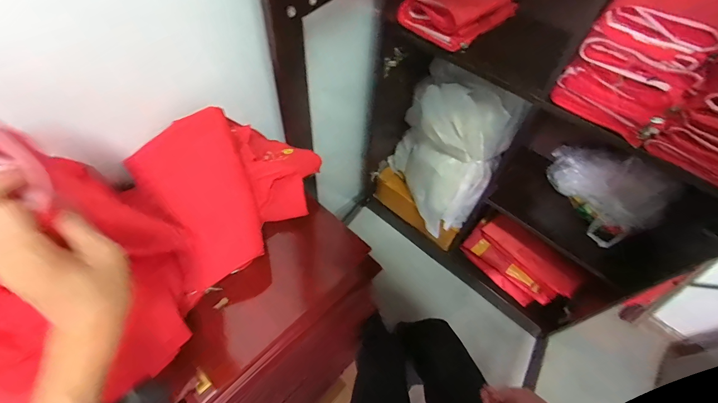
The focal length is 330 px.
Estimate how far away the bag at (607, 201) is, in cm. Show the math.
Endpoints: (552, 186), (681, 186)
Real span ≈ 35.3 cm
Span in pixels = 681 - 552 = 129 px
Distance from the camera = focal length × real span / span in pixels = 330 × 35.3 / 129 = 90.3 cm
